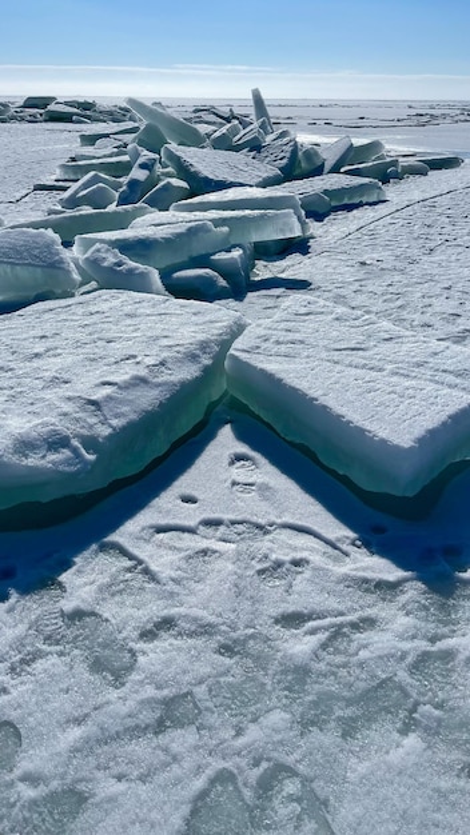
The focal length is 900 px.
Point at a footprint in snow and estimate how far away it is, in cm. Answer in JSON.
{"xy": [100, 646], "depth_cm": 243.6}
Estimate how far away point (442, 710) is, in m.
2.308
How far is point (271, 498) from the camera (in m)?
2.878
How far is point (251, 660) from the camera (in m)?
2.402
